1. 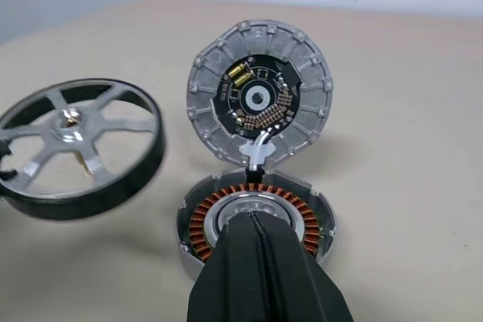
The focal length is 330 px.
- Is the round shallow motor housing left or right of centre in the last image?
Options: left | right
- left
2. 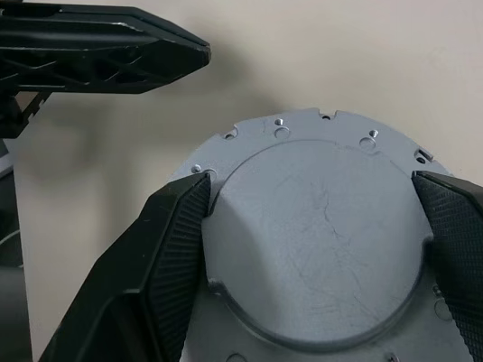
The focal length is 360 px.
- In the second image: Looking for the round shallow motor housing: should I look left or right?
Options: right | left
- right
